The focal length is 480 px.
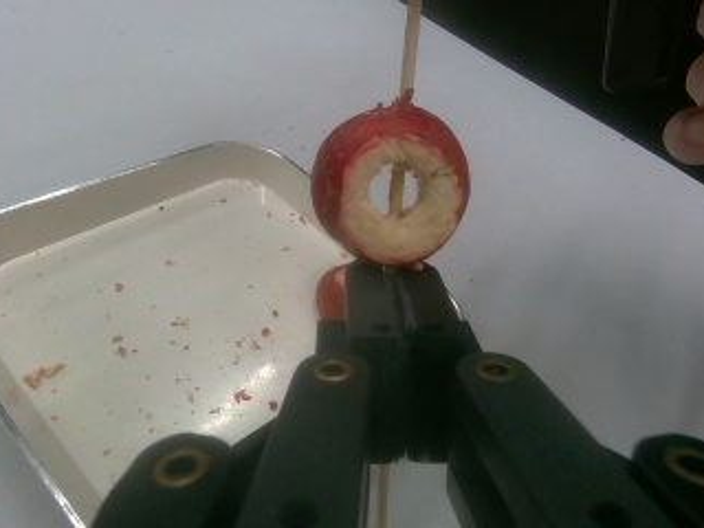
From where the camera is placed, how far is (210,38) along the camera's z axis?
33.3 centimetres

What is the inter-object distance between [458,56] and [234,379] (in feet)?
1.274

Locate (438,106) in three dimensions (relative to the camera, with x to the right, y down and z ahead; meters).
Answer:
(0.066, -0.119, 0.363)

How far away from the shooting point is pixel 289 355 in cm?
17.9

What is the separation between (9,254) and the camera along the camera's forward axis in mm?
170

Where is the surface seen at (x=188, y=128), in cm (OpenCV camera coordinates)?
(-9.0, -7.4, 25.9)

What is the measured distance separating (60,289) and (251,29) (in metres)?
0.271

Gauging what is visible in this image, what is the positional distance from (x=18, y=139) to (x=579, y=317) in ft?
0.941

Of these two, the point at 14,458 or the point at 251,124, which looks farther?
the point at 251,124

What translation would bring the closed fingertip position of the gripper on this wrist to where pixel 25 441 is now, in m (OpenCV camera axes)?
(-0.091, 0.038, 0.007)

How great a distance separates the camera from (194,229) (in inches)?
8.16

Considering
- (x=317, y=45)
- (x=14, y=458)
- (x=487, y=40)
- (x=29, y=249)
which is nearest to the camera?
(x=14, y=458)

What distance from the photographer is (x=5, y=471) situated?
131 millimetres

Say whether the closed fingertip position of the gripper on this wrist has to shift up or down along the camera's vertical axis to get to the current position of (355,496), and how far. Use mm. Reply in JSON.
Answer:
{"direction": "down", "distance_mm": 16}

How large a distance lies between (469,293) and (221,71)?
0.695 feet

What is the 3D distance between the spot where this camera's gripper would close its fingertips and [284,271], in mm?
100

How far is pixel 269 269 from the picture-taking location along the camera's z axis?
205 mm

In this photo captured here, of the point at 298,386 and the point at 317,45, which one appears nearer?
the point at 298,386

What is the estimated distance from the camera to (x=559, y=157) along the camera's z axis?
1.188 ft

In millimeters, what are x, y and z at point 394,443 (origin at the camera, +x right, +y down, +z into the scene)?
(7, 29, 76)

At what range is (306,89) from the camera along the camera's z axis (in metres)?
0.326

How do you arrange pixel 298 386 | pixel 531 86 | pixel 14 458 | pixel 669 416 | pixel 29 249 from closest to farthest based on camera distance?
pixel 298 386 → pixel 14 458 → pixel 29 249 → pixel 669 416 → pixel 531 86

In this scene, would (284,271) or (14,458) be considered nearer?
(14,458)

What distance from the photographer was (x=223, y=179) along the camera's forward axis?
0.762ft

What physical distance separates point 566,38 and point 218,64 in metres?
0.359

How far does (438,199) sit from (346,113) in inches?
9.44

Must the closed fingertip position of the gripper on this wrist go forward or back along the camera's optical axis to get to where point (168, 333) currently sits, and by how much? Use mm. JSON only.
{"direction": "forward", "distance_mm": 57}
